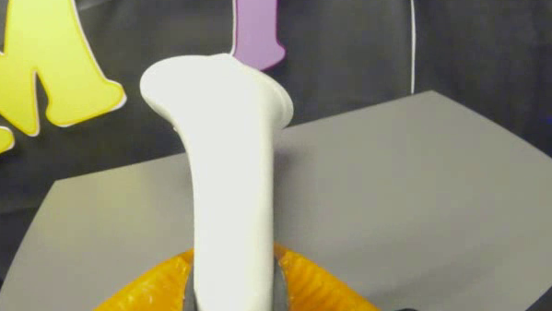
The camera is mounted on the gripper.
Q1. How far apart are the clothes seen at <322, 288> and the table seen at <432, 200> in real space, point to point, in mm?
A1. approx. 150 millimetres

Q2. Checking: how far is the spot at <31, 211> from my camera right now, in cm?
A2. approx. 46.5 centimetres

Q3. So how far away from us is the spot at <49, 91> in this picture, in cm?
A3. approx. 37.8 centimetres

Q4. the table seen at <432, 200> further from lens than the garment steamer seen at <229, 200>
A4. yes

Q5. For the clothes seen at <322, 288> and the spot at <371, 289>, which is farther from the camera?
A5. the spot at <371, 289>

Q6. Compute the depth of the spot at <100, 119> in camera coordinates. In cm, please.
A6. approx. 45.8 centimetres

